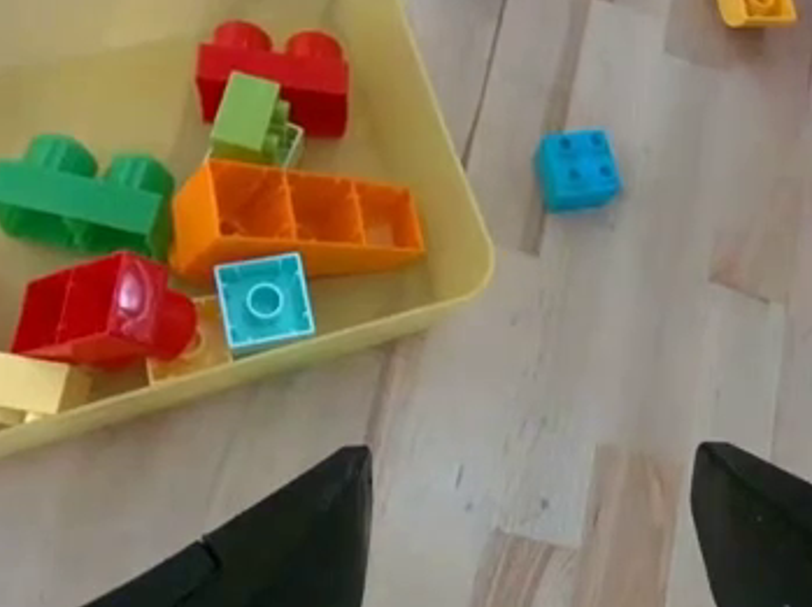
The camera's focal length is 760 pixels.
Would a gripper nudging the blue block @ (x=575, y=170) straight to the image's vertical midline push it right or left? left
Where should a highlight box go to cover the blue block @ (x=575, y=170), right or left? right
